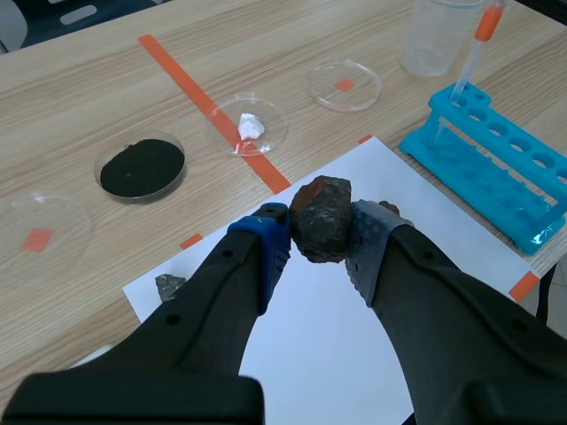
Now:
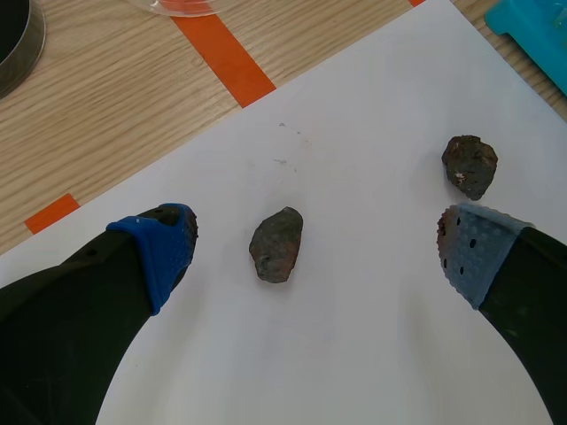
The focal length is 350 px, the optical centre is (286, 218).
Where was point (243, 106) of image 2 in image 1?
[275, 194]
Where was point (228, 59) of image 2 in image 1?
[268, 173]
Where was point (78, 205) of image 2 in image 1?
[202, 238]
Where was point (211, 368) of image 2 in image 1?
hidden
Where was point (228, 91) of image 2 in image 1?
[268, 187]
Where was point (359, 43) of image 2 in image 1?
[332, 163]
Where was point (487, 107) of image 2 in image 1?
[400, 189]
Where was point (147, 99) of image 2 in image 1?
[231, 192]
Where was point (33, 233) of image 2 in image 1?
[183, 249]
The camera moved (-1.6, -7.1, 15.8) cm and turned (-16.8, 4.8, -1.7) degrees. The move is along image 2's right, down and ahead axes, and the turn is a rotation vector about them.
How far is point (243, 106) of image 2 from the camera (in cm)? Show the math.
Same point in image 1: (275, 194)
Lens distortion: small
With the camera's turn undone = (275, 194) rotated by (16.8, -4.8, 1.7) degrees = (246, 84)
Shift in y = 84 - 106 = -22 px
Pixels from centre = 84 - 218 = -134 px
Depth = (focal length × move down - pixels from centre × move ahead) / shift = (350 × (-7.1) - (-134) × 15.8) / (-22) = (-2485 - (-2117.2)) / (-22) = -367.8 / (-22) = 16.7 cm
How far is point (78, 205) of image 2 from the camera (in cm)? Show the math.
Same point in image 1: (202, 238)
Lens distortion: small
With the camera's turn undone = (202, 238) rotated by (16.8, -4.8, 1.7) degrees = (168, 130)
Shift in x = 168 - 78 = 90 px
Pixels from centre = 168 - 286 = -118 px
Depth = (focal length × move right - pixels from centre × move ahead) / shift = (350 × (-1.6) - (-118) × 15.8) / 90 = (-560 - (-1864.4)) / 90 = 1304.4 / 90 = 14.5 cm
